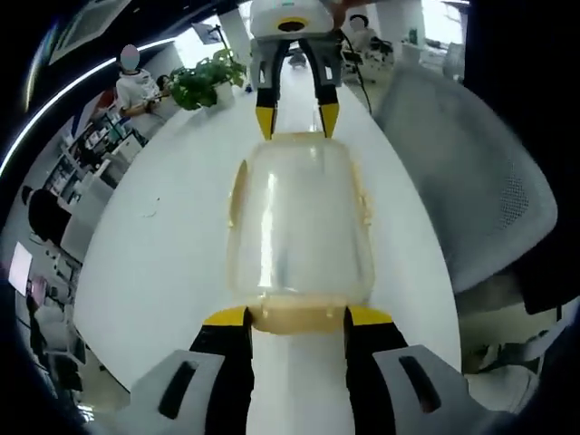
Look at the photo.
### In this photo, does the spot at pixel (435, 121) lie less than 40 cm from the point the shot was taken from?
yep

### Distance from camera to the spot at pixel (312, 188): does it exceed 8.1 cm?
yep

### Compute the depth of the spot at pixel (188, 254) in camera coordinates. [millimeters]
300 mm

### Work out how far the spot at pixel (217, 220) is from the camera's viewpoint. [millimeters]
326 mm

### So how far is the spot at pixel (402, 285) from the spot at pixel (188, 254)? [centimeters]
33.8 cm

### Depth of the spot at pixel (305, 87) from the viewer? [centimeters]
64.4 cm

